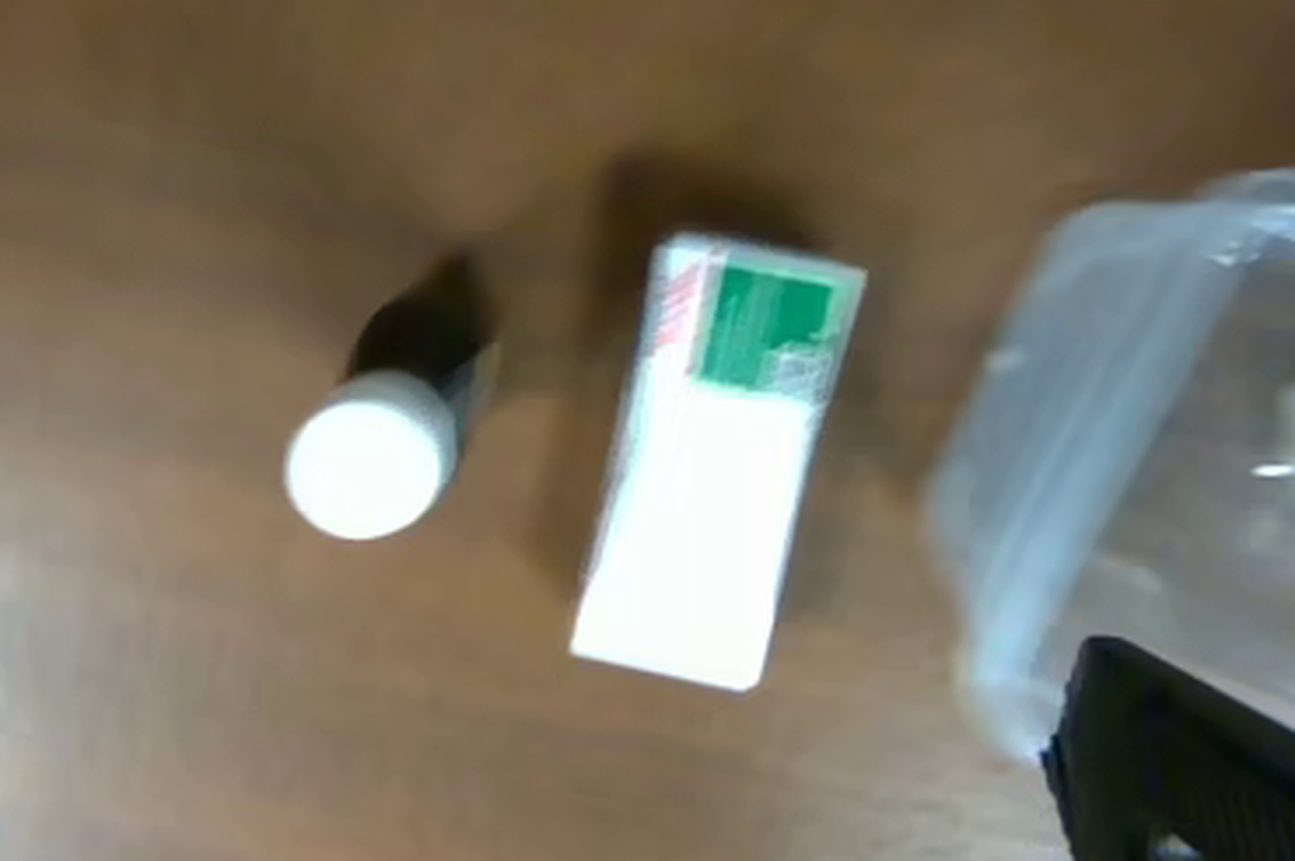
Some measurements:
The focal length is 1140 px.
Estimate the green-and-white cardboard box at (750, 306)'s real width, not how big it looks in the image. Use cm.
5.0

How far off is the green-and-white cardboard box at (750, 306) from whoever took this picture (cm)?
29.6

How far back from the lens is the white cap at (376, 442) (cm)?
22.5

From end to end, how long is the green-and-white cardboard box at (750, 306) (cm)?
12.1

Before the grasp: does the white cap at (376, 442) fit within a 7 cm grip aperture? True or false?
True

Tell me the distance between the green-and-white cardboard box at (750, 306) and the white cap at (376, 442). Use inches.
4.6

